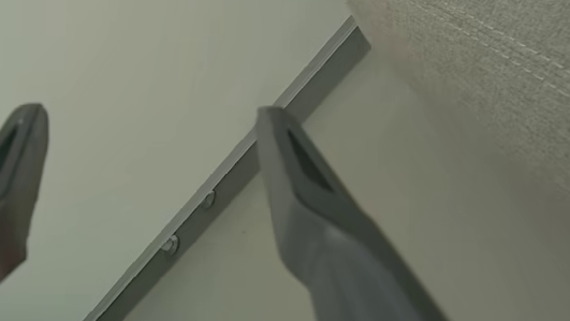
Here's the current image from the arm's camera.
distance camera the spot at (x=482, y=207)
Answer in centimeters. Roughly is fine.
The camera is 61 centimeters from the spot at (x=482, y=207).
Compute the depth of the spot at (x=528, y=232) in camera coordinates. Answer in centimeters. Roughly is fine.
Approximately 57 centimeters.
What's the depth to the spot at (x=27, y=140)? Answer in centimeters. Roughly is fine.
I'd say 9 centimeters.
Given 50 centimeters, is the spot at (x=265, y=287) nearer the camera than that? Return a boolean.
False
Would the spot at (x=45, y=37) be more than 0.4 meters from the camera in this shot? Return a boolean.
True
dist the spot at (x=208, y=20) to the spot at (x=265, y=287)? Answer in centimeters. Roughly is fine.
I'd say 37 centimeters.
